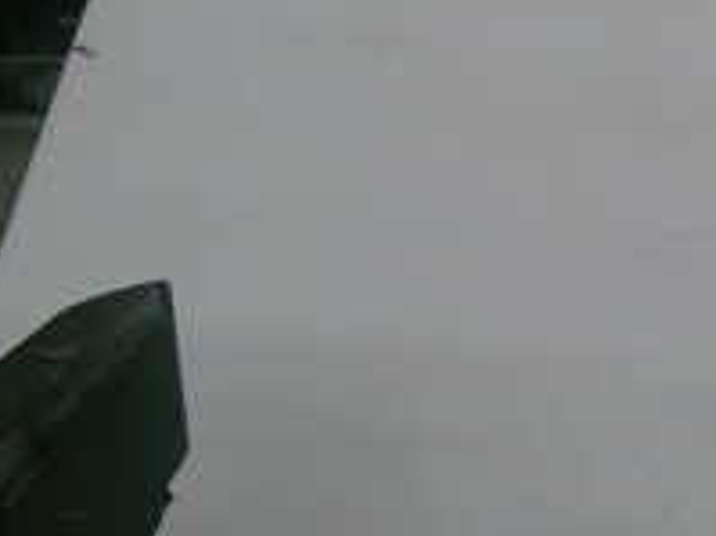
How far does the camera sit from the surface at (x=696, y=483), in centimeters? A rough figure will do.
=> Depth: 17 centimeters.
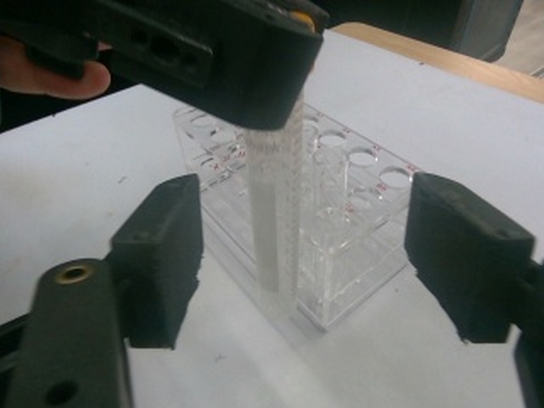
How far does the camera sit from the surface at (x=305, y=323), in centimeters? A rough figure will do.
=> Depth: 21 centimeters.
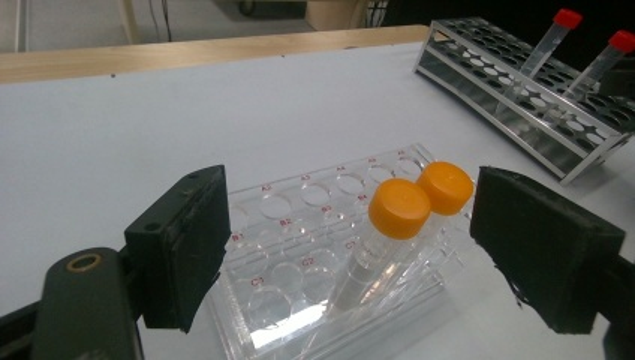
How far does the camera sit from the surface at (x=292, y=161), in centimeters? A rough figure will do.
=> Depth: 30 centimeters.
